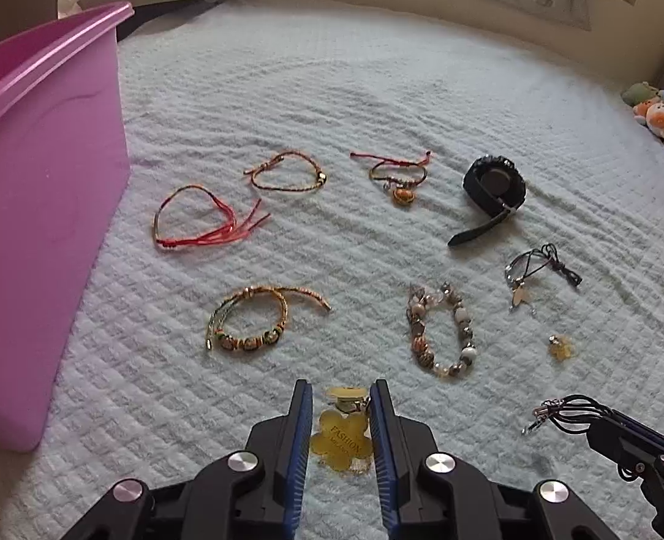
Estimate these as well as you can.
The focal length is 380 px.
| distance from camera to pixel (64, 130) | 19.4 cm |
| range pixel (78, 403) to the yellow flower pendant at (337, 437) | 19.8 cm |
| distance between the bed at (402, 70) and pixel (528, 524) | 71.1 cm |
